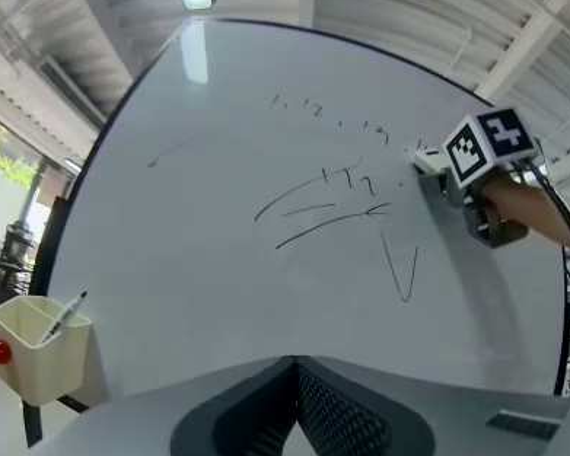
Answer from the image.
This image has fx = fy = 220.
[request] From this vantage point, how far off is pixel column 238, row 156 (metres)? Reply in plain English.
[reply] The z-distance from the camera to pixel column 238, row 156 is 0.342 m.
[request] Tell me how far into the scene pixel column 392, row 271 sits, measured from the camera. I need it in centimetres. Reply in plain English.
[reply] The z-distance from the camera to pixel column 392, row 271 is 30.5 cm.
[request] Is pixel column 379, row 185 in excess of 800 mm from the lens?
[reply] nope
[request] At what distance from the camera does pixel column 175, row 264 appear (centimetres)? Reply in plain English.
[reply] Pixel column 175, row 264 is at a depth of 28.3 cm.
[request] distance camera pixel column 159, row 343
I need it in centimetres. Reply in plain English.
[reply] The camera is separated from pixel column 159, row 343 by 24.8 cm.
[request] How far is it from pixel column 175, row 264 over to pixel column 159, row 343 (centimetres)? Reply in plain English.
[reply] Measured in 3D, the distance from pixel column 175, row 264 to pixel column 159, row 343 is 10.9 cm.
